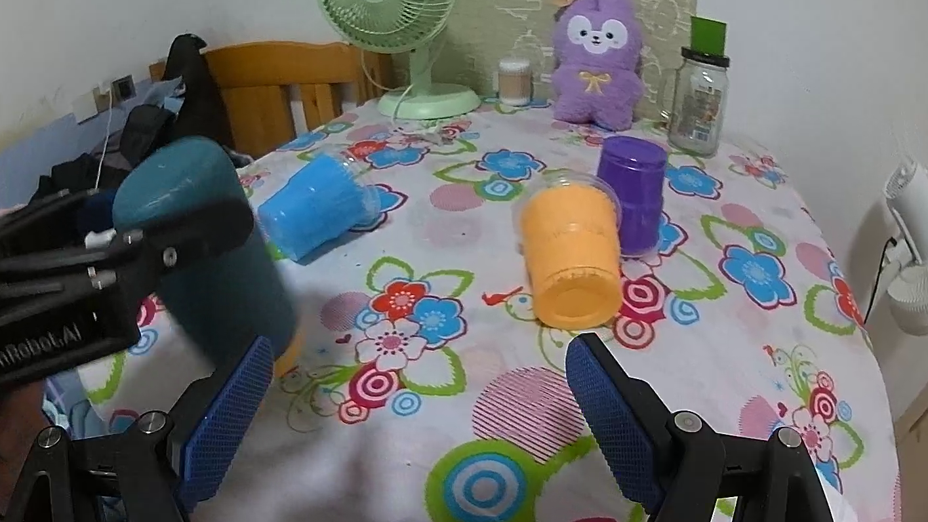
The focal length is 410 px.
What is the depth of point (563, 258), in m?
0.211
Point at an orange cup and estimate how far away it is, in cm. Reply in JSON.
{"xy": [569, 218], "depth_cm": 22.5}
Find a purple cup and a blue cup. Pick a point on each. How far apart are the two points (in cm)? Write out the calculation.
Purple cup: at (631, 165), depth ≈ 25.3 cm
Blue cup: at (321, 203), depth ≈ 29.8 cm
Gap in the image plane ≈ 22.3 cm
Depth gap = 29.8 − 25.3 = 4.5 cm
Distance = √(gap in the image plane² + depth gap²) = √(22.3² + 4.5²) = 22.7 cm
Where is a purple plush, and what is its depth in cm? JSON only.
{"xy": [598, 40], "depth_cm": 48.8}
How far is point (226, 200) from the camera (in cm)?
12.9
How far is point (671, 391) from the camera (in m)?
0.178
